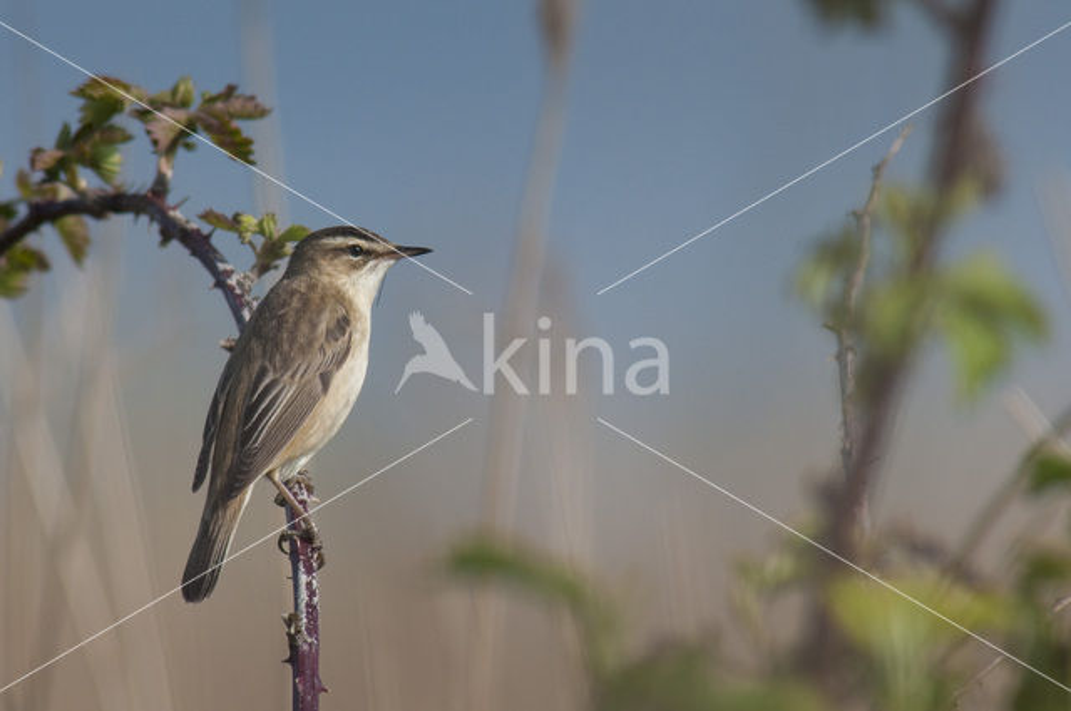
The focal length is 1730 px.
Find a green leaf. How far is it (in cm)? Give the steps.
Pixel: (984, 320)
Edges: (974, 397), (986, 255)
Size in the image = √((986 − 974)² + (397 − 255)²) = 143 px
True size ≈ 4.5 cm
Distance = focal length × true size ÷ size in the image = 1730 × 4.5 ÷ 143 = 54.4 cm
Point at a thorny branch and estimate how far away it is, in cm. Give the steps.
Pixel: (847, 313)
Edges: (844, 470), (907, 126)
Size in the image = √((907 − 844)² + (470 − 126)²) = 350 px
True size ≈ 10.4 cm
Distance = focal length × true size ÷ size in the image = 1730 × 10.4 ÷ 350 = 51.4 cm
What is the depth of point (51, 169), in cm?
67.2
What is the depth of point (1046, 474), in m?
0.477
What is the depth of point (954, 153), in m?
0.490
